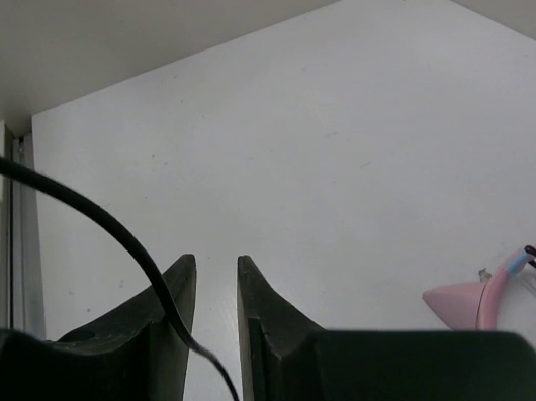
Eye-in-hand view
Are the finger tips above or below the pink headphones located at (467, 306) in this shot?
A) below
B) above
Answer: B)
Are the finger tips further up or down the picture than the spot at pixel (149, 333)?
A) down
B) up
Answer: B)
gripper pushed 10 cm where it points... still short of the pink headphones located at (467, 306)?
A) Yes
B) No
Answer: B)
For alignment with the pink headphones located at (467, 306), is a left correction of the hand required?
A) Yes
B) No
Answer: B)
